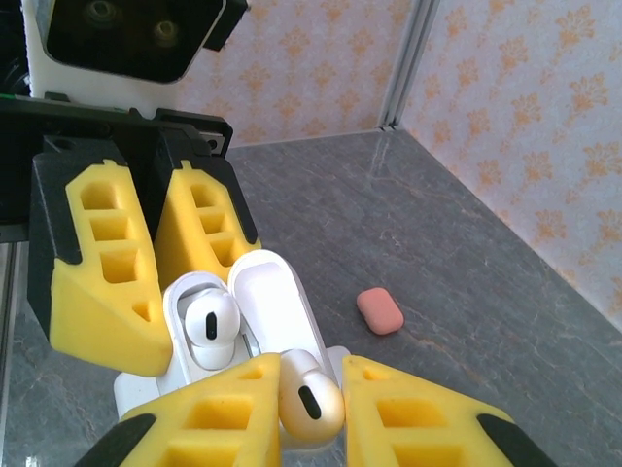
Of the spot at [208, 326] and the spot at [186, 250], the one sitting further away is the spot at [186, 250].
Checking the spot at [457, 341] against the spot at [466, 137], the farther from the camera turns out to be the spot at [466, 137].
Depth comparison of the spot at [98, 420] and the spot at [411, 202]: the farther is the spot at [411, 202].
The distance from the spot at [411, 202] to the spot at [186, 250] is 566 mm.
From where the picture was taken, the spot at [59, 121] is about 122 mm away.
